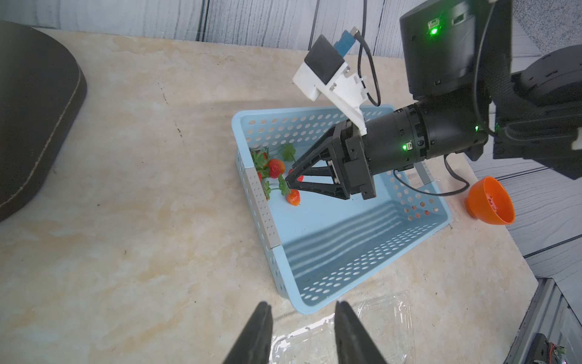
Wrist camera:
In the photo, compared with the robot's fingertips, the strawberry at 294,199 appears higher.
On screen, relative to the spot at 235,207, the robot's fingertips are lower.
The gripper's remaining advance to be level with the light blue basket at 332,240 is 179mm.
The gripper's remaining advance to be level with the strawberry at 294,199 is 185mm.
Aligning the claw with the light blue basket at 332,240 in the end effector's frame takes 56mm right and 117mm down.
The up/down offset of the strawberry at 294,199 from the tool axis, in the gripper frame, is 53mm down.
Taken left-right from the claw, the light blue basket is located 56mm right.
